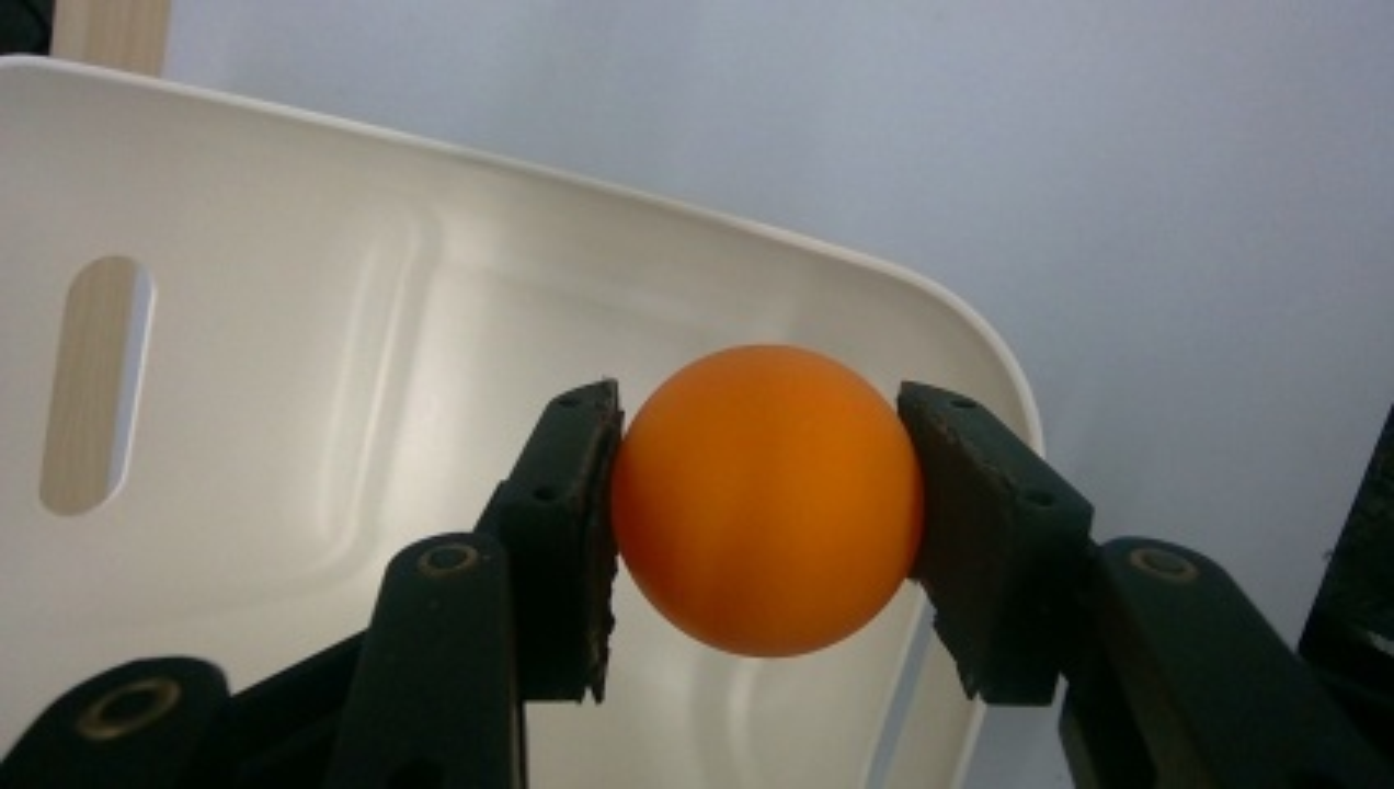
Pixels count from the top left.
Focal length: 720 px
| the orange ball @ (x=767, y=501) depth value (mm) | 80 |
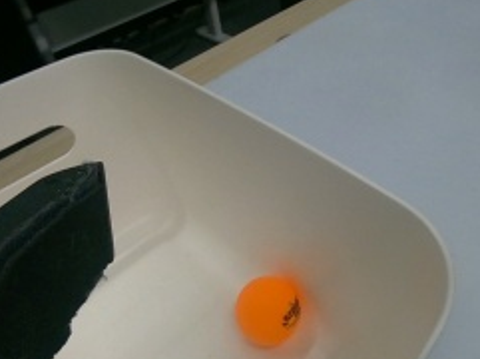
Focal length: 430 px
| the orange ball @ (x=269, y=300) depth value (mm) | 260 |
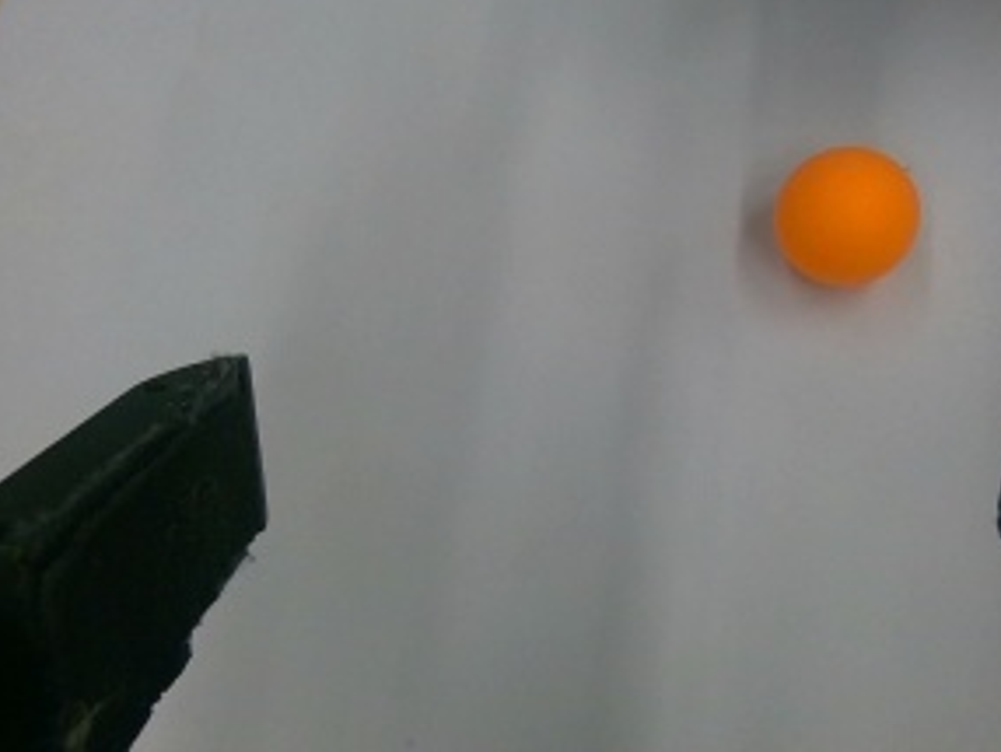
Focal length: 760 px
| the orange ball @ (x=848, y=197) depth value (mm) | 207 |
